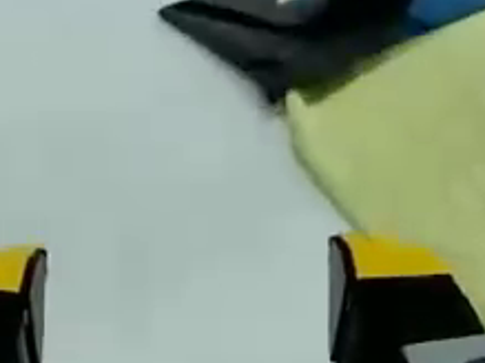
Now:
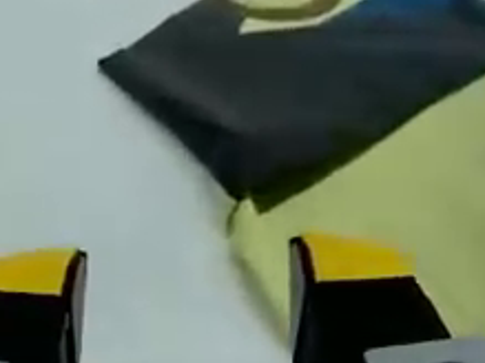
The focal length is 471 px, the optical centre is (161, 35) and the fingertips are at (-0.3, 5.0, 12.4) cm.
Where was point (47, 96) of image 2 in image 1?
[109, 56]
